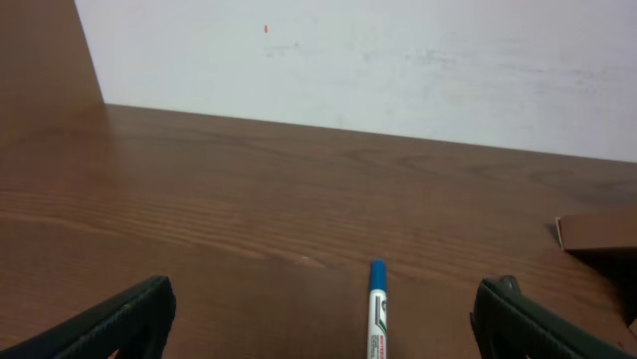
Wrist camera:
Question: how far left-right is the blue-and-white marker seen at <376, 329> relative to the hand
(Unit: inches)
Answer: 1.7 inches right

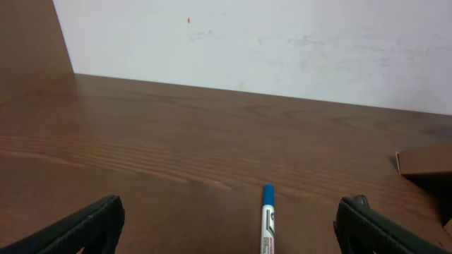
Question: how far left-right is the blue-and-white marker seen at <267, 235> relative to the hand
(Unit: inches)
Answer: 1.7 inches right

